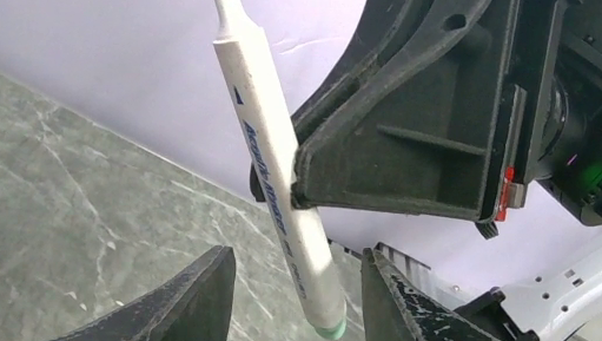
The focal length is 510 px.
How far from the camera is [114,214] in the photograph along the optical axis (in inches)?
21.60

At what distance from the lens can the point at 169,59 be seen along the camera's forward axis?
2.264 ft

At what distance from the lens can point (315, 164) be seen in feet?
0.442

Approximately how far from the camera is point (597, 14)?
0.230 m

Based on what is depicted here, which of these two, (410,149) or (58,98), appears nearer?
(410,149)

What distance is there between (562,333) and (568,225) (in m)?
0.337

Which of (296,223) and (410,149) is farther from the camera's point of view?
(410,149)

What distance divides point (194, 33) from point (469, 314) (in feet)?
1.563

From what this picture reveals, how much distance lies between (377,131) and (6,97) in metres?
0.613

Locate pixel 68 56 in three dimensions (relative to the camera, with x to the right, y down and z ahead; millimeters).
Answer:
(-314, -154, 707)

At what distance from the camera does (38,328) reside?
396mm

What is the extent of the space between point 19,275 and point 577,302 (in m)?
0.478

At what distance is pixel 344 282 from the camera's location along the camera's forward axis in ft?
2.128

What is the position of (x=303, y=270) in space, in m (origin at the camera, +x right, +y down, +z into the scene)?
(0.001, 0.028, 0.143)

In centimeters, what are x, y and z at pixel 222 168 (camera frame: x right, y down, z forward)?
(-11.4, -0.3, 74.6)

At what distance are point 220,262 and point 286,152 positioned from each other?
0.108ft

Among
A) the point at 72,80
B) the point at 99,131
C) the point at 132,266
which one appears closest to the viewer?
the point at 132,266

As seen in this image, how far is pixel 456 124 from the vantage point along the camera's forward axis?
0.580 ft

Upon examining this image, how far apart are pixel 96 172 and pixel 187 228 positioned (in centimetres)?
12.3

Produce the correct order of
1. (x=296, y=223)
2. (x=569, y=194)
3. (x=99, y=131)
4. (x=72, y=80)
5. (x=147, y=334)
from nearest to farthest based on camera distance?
(x=147, y=334) < (x=296, y=223) < (x=569, y=194) < (x=99, y=131) < (x=72, y=80)

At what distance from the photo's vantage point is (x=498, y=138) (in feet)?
0.577

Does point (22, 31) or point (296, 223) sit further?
point (22, 31)

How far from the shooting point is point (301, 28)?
0.653 meters
